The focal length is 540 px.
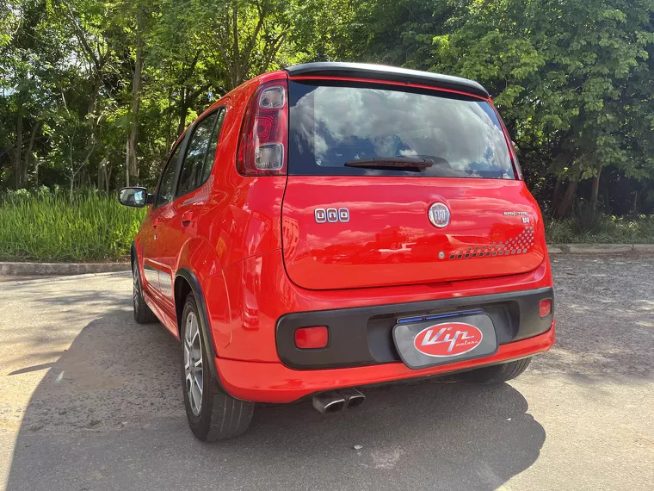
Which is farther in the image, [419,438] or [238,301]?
[419,438]

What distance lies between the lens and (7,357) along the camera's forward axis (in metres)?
4.13

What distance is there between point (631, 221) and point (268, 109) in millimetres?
14259

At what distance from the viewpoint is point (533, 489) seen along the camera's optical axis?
7.39ft

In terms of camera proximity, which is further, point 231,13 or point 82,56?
point 82,56

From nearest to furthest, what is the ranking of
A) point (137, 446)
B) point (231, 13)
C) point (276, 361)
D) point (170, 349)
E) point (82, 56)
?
point (276, 361), point (137, 446), point (170, 349), point (231, 13), point (82, 56)

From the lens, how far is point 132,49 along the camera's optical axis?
666 inches

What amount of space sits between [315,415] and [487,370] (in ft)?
3.69

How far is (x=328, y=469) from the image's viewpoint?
245 cm

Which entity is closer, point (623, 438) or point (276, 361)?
point (276, 361)

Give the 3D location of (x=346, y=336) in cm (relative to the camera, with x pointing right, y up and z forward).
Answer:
(8, -38, 226)

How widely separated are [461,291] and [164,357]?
2.57m

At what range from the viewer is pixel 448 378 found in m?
3.45

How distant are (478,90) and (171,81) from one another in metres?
15.6

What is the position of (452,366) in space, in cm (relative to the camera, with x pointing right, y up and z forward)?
(58, -56, 247)

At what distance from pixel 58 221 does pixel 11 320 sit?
191 inches

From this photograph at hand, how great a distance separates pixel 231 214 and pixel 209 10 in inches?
427

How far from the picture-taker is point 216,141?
296cm

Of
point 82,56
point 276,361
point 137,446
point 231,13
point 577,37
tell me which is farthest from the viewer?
point 82,56

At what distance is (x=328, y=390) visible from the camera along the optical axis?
2299mm

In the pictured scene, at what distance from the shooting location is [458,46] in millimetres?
10789

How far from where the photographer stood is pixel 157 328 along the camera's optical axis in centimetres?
505

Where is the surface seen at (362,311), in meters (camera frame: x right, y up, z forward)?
(0.15, -0.28, 2.28)
